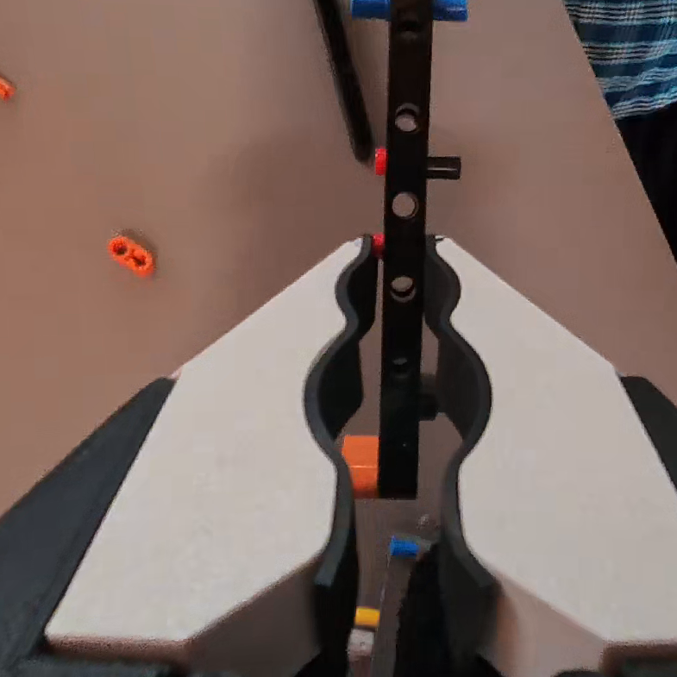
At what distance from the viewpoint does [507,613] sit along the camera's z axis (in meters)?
0.068

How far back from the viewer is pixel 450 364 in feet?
0.337

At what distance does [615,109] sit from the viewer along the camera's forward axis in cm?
31.7

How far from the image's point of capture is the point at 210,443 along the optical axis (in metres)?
0.086
